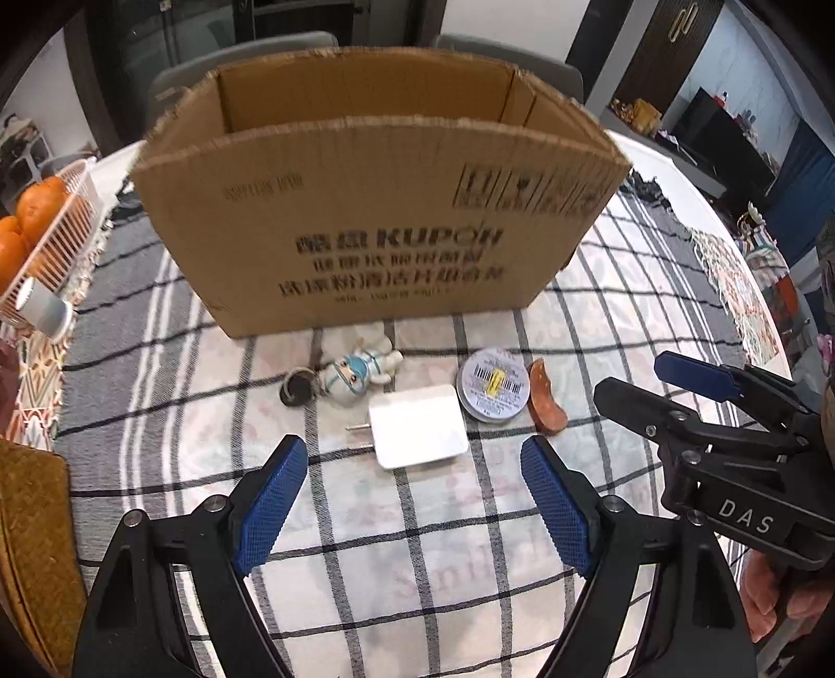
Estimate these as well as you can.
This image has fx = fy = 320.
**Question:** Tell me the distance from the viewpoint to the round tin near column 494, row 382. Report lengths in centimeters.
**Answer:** 20.4 cm.

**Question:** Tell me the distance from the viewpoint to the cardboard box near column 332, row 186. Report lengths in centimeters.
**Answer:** 11.0 cm.

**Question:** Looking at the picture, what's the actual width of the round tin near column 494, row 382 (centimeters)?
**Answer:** 5.0 cm.

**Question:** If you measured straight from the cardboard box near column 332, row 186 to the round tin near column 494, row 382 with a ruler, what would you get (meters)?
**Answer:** 0.151 m.

